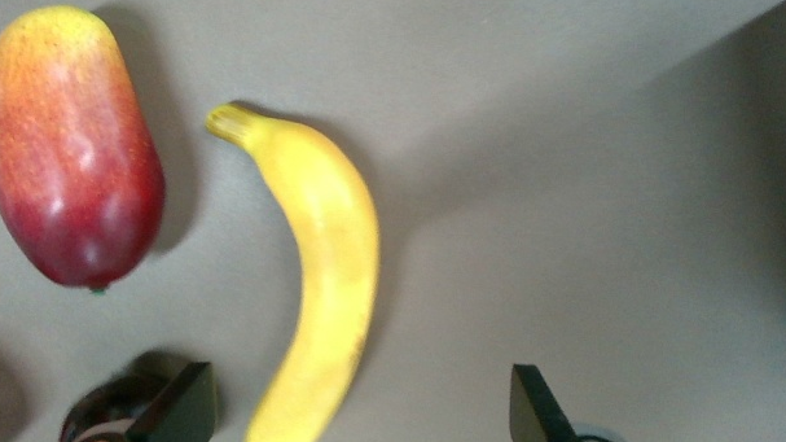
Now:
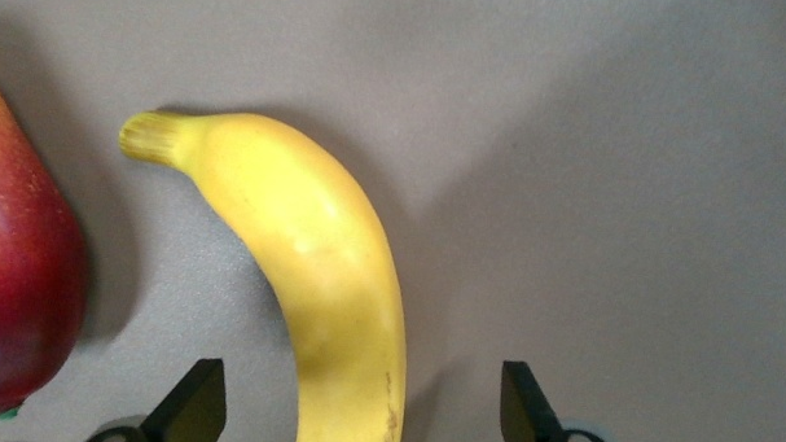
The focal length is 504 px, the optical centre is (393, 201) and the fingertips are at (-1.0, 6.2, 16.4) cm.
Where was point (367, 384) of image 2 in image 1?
[347, 320]
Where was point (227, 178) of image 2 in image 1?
[284, 169]
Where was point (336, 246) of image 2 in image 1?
[347, 229]
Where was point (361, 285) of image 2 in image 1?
[358, 256]
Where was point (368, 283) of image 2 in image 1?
[362, 255]
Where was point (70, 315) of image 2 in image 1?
[150, 234]
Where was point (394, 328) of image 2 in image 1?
[372, 286]
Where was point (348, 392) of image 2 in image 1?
[334, 322]
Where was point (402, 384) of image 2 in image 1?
[369, 323]
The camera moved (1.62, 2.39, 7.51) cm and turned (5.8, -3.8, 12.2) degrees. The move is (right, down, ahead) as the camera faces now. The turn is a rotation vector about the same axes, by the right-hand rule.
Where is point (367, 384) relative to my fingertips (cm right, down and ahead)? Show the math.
Match in image 1: (347, 320)
Lens distortion: small
Corrected for the turn = (347, 320) rotated by (-5.8, 3.8, -12.2) degrees = (412, 378)
Parallax in x = 412 - 367 = 45 px
Pixels from centre = 412 - 393 = 19 px
Depth = (focal length × move right - pixels from centre × move ahead) / parallax = (504 × 1.62 - 19 × 7.51) / 45 = (816.48 - 142.69) / 45 = 673.79 / 45 = 15.0 cm
Right of the camera = (x - centre x) × depth / focal length = (367 - 393) × 15.0 / 504 = -0.8 cm
Down from the camera = (y - centre y) × depth / focal length = (384 - 201) × 15.0 / 504 = 5.4 cm
From the fingertips = (right, down, depth) - fingertips = (-0.8, 5.4, 15.0) - (-1.0, 6.2, 16.4) = (0.2, -0.8, -1.4) cm
Would the fingertips close on that exact spot? yes
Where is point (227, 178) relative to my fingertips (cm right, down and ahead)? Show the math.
Match in image 1: (284, 169)
Lens distortion: small
Corrected for the turn = (284, 169) rotated by (-5.8, 3.8, -12.2) degrees = (319, 240)
Parallax in x = 319 - 227 = 92 px
Pixels from centre = 319 - 393 = -74 px
Depth = (focal length × move right - pixels from centre × move ahead) / parallax = (504 × 1.62 - (-74) × 7.51) / 92 = (816.48 - (-555.74)) / 92 = 1372.22 / 92 = 14.9 cm
Right of the camera = (x - centre x) × depth / focal length = (227 - 393) × 14.9 / 504 = -4.9 cm
Down from the camera = (y - centre y) × depth / focal length = (178 - 201) × 14.9 / 504 = -0.7 cm
From the fingertips = (right, down, depth) - fingertips = (-4.9, -0.7, 14.9) - (-1.0, 6.2, 16.4) = (-3.9, -6.9, -1.5) cm
Would the fingertips close on that exact spot? no
